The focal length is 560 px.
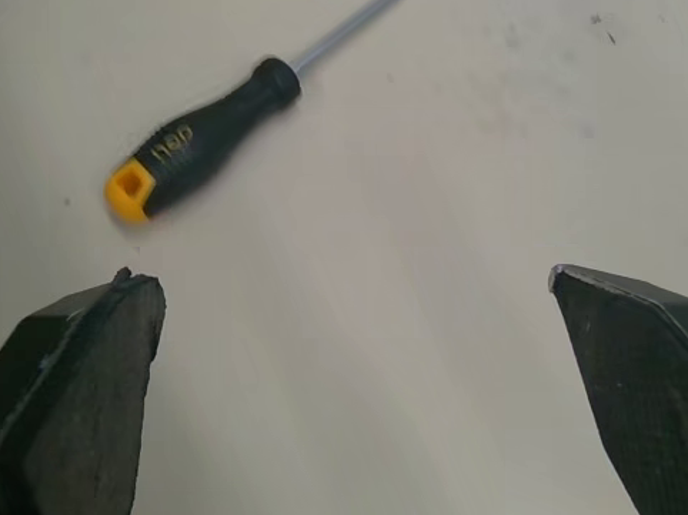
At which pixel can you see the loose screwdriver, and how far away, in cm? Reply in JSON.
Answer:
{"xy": [223, 126], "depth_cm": 20.1}

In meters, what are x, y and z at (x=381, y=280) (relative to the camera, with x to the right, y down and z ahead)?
(0.014, 0.008, 0.209)

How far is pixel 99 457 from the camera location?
70 mm

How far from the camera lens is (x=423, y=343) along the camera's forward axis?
0.202m

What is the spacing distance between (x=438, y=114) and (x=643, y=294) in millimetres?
165

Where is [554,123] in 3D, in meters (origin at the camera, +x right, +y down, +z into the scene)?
(0.088, -0.056, 0.234)

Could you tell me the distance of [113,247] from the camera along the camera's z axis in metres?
0.206

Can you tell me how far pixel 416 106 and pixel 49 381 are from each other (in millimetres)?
196

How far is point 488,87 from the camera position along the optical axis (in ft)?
0.775

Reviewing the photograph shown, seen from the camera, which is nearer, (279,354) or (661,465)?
(661,465)

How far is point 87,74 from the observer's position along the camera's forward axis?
221mm

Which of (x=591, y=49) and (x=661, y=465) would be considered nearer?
(x=661, y=465)

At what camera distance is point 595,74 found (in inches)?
9.53

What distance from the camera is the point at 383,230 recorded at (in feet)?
0.706

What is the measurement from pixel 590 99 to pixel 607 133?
1.7 centimetres

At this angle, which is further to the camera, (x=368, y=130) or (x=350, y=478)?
(x=368, y=130)

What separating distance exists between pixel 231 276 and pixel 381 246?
5.7 cm

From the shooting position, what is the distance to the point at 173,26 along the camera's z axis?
0.754 feet
